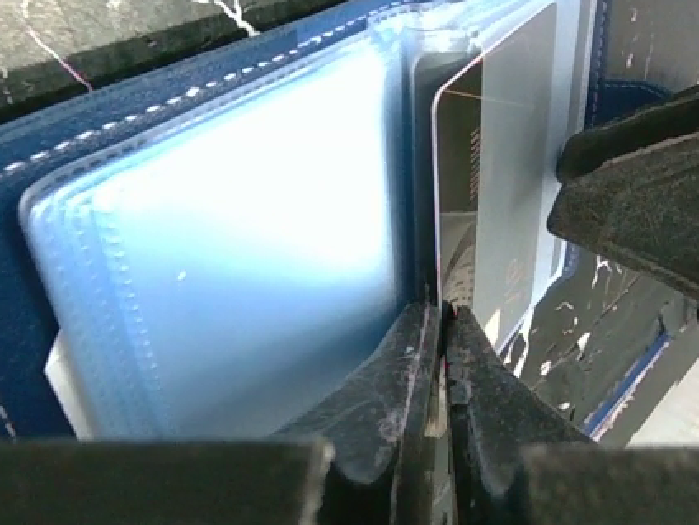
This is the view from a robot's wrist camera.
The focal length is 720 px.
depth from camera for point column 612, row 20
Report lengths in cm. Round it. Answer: 18
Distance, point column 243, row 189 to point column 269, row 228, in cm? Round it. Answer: 1
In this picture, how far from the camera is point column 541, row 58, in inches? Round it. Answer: 6
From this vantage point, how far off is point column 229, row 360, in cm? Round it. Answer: 12
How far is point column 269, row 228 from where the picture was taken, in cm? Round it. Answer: 11
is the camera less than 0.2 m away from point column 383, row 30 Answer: Yes.
